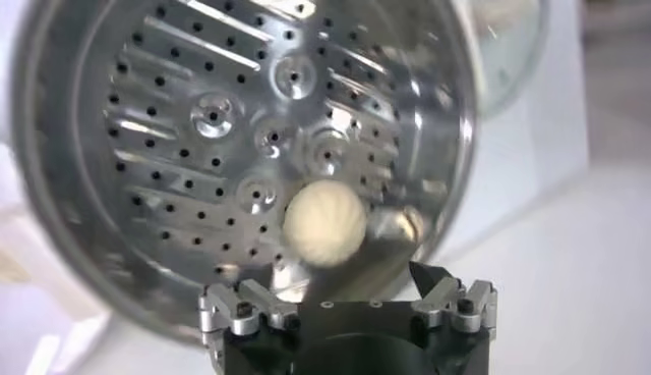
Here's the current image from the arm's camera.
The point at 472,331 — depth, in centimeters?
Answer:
Around 14.6 centimeters.
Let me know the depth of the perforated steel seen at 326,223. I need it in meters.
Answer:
Around 0.268 meters.
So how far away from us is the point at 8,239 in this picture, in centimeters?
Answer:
19.0 centimeters.
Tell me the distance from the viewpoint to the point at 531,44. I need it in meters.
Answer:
It's roughly 0.516 meters from the lens.
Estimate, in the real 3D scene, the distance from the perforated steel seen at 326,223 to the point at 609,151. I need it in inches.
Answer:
Approximately 25.8 inches.
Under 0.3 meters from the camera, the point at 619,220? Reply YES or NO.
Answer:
NO
